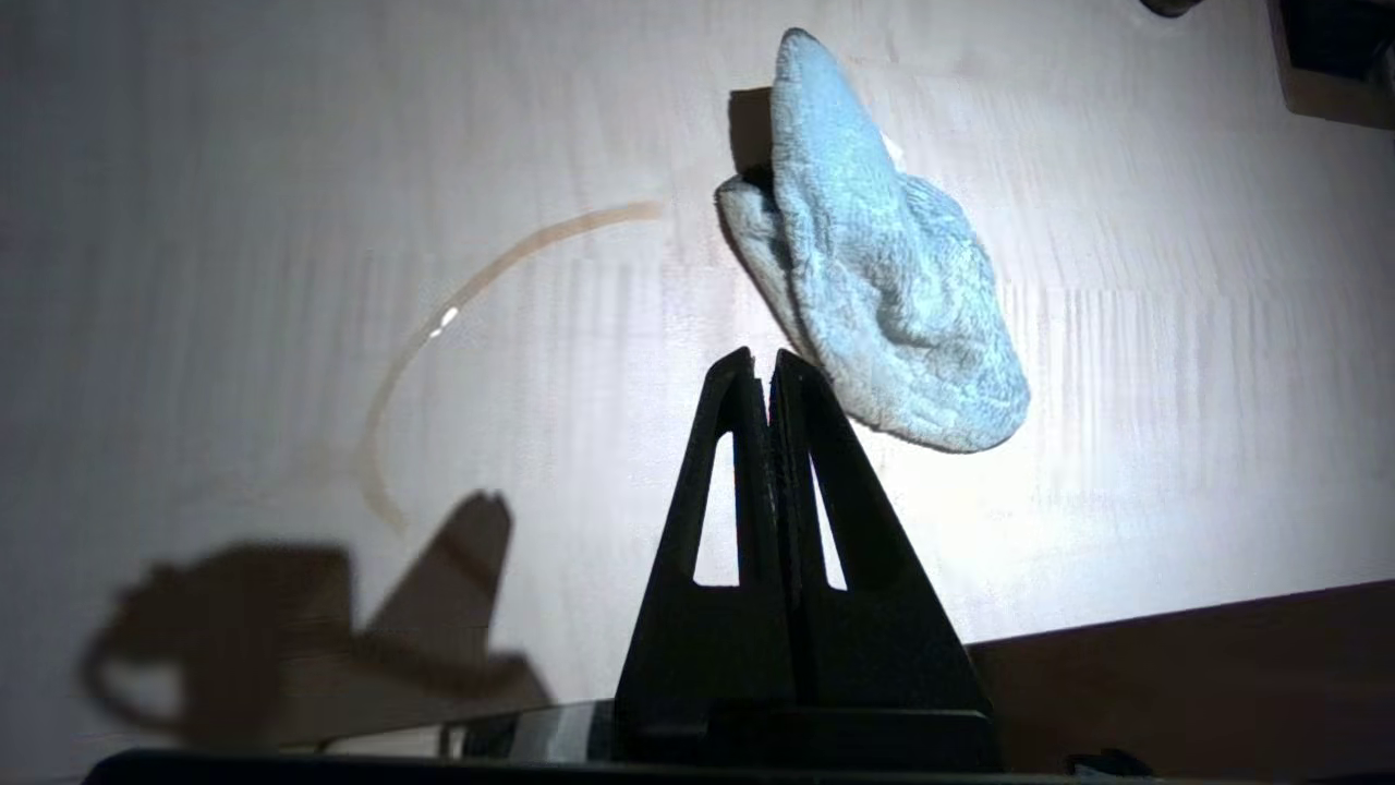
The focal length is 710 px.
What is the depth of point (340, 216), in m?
0.293
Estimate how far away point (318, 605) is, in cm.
27.4
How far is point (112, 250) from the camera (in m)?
0.265
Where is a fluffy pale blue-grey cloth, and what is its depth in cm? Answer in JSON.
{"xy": [864, 257], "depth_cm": 32.9}
